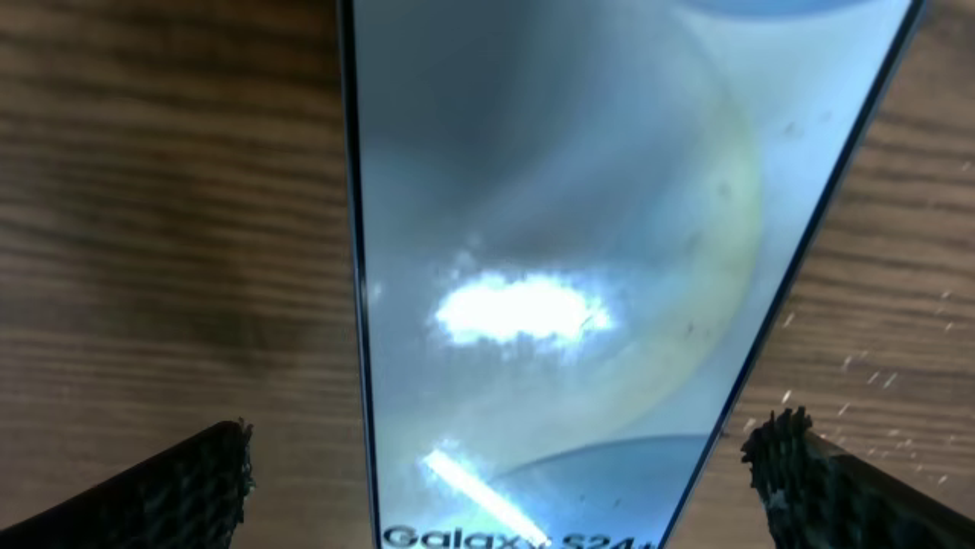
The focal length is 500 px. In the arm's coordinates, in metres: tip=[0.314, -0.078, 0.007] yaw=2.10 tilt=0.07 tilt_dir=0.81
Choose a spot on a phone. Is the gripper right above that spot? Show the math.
Phone: pixel (600, 144)
Going straight down, the gripper lands at: (483, 411)
Offset right in the picture ≈ 0.017 m
Offset up in the picture ≈ 0.057 m
Picture right, in the arm's axes = (cos(yaw), sin(yaw)) = (cos(2.10), sin(2.10)) = (-0.505, 0.863)
Picture up, in the arm's axes = (-sin(yaw), cos(yaw)) = (-0.863, -0.505)
Move = offset right · picture right + offset up · picture up = 0.017 · (-0.505, 0.863) + 0.057 · (-0.863, -0.505) = (-0.058, -0.014) m
Goal = tip + move = (0.314, -0.078) + (-0.058, -0.014) = (0.256, -0.092) m
Length of the move = √((-0.058)² + (-0.014)²) = 0.060 m
Lined up (within 0.02 m)? 0.060 ≥ 0.02, so no
